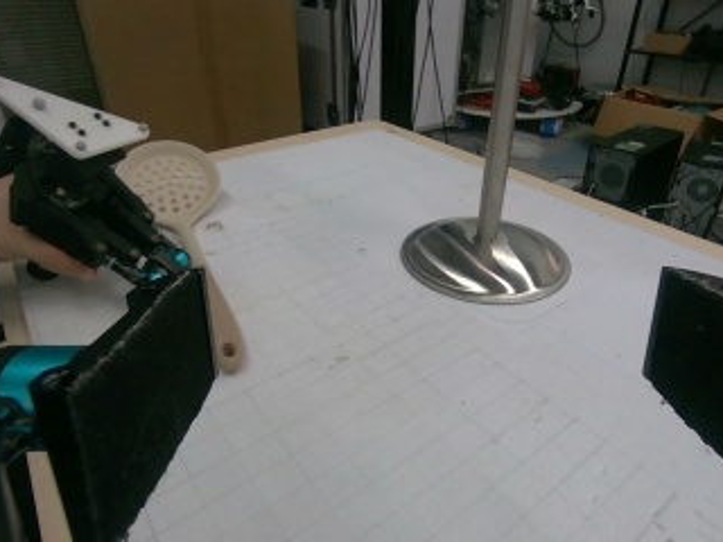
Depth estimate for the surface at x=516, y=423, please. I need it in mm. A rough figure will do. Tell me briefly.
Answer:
Roughly 278 millimeters from the viewpoint.
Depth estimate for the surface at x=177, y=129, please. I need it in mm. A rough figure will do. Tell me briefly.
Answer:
Roughly 2026 millimeters from the viewpoint.
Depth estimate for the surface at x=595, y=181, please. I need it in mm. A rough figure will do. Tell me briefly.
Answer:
Roughly 1671 millimeters from the viewpoint.
